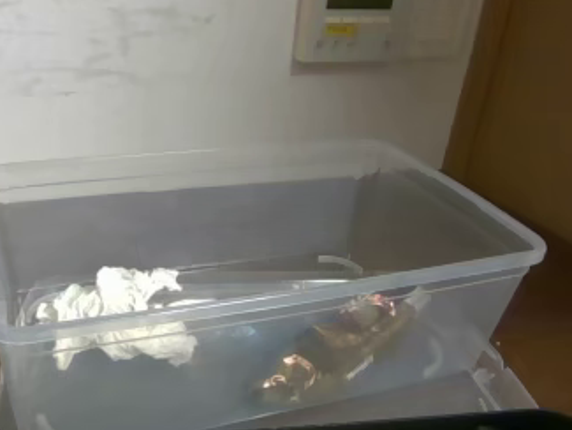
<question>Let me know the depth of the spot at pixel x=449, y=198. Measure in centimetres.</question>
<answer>About 41.4 cm.</answer>
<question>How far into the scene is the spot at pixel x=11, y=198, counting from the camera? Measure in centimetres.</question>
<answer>About 36.2 cm.</answer>
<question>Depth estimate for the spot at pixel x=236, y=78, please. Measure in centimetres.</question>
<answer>About 62.5 cm.</answer>
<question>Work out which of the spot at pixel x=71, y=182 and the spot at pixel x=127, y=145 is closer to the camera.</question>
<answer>The spot at pixel x=71, y=182.</answer>
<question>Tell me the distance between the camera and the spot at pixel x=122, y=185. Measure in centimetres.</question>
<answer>About 40.4 cm.</answer>
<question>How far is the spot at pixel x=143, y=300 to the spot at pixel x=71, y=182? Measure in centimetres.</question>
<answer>About 9.8 cm.</answer>
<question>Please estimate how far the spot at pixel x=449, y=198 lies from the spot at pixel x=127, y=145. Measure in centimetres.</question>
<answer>About 34.2 cm.</answer>
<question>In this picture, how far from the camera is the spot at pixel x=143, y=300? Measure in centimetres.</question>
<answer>About 36.5 cm.</answer>
